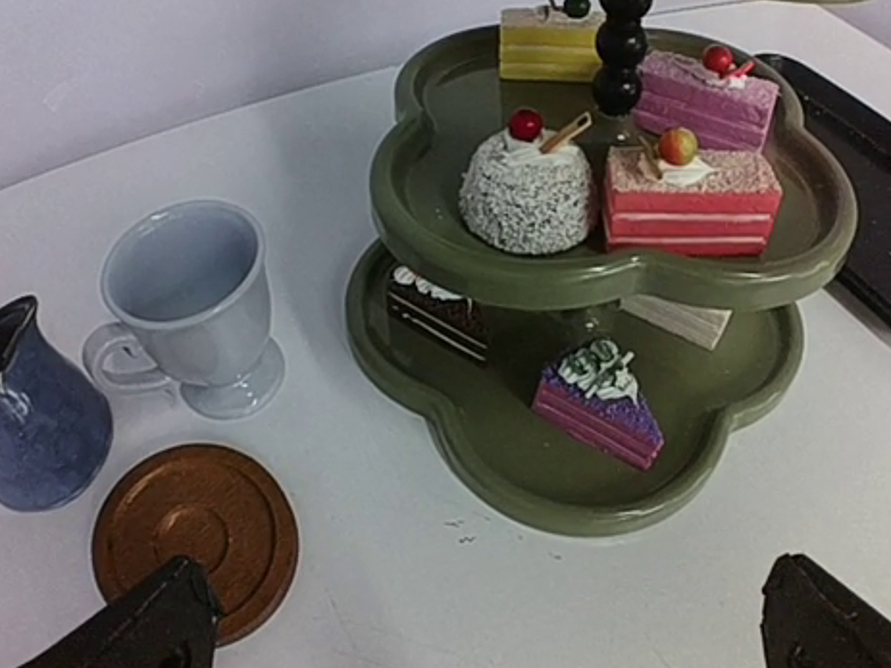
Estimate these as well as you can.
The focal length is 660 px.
- Explaining to a person looking back at the camera: is the dark-blue cup located at <31, 424> on their right or left relative to the white cup located at <185, 280>?
- Right
- If the photo were cut along a vertical line running between the white cup located at <185, 280> and the dark-blue cup located at <31, 424>, which piece would hold the white cup located at <185, 280>, the right or left one?
- Right
